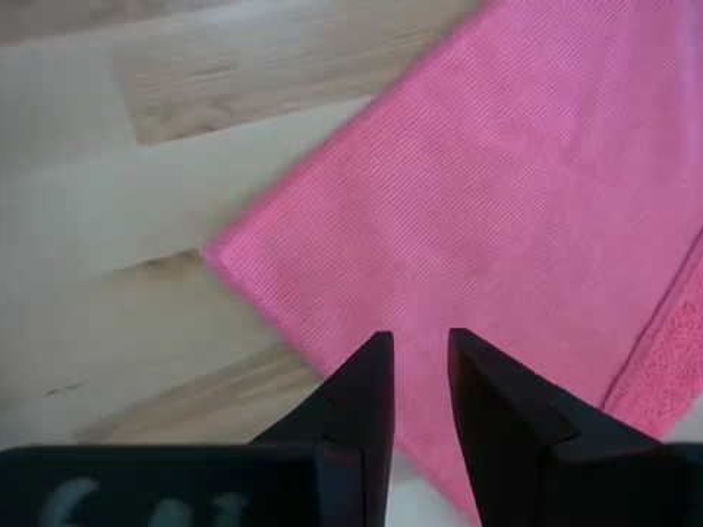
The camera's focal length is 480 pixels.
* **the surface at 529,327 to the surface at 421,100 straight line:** 128 millimetres
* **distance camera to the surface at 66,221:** 192 millimetres
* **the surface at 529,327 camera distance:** 244 millimetres
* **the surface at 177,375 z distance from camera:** 214 millimetres
